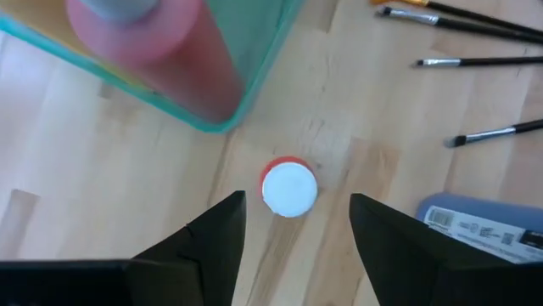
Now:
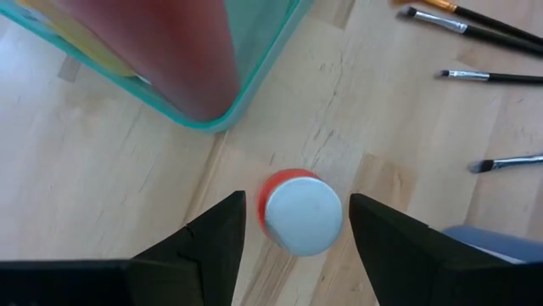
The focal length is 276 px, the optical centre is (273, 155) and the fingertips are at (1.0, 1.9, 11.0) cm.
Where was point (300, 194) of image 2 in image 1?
[285, 175]
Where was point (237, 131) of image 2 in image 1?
[244, 127]
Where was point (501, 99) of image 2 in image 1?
[472, 80]
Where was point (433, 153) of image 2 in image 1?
[413, 133]
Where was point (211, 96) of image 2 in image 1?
[220, 105]
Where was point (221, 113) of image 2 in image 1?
[229, 115]
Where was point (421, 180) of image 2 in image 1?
[403, 157]
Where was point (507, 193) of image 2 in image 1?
[481, 162]
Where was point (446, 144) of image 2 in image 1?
[424, 125]
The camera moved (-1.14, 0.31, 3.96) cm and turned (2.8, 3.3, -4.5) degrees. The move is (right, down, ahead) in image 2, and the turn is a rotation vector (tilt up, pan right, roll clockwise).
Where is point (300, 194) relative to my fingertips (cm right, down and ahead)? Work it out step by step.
Match in image 1: (285, 175)
Lens distortion: small
Corrected for the turn = (285, 175) rotated by (-2.8, -3.3, 4.5) degrees = (267, 189)
Shift in x = 267 - 300 = -33 px
Pixels from centre = 267 - 273 = -6 px
Depth = (focal length * move right - pixels from centre * move ahead) / shift = (276 * (-1.14) - (-6) * 3.96) / (-33) = (-314.64 - (-23.76)) / (-33) = -290.88 / (-33) = 8.8 cm
Right of the camera = (x - centre x) * depth / focal length = (300 - 273) * 8.8 / 276 = 0.9 cm
Down from the camera = (y - centre y) * depth / focal length = (194 - 155) * 8.8 / 276 = 1.2 cm
Offset = (right, down, depth) - fingertips = (0.9, 1.2, 8.8) - (1.0, 1.9, 11.0) = (-0.1, -0.7, -2.2) cm
If I closed now, would that point be between the fingertips? maybe
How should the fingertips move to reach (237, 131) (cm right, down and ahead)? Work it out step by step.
Match in image 1: (244, 127)
Lens distortion: small
Corrected for the turn = (244, 127) rotated by (-2.8, -3.3, 4.5) degrees = (230, 138)
Shift in x = 230 - 237 = -7 px, too small to triangulate
Depth by eye ≈ 19.3 cm
Right of the camera = (x - centre x) * depth / focal length = (237 - 273) * 19.3 / 276 = -2.5 cm
Down from the camera = (y - centre y) * depth / focal length = (131 - 155) * 19.3 / 276 = -1.7 cm
Offset = (right, down, depth) - fingertips = (-2.5, -1.7, 19.3) - (1.0, 1.9, 11.0) = (-3.5, -3.6, 8.3) cm
If I closed now, would that point be between the fingertips? no
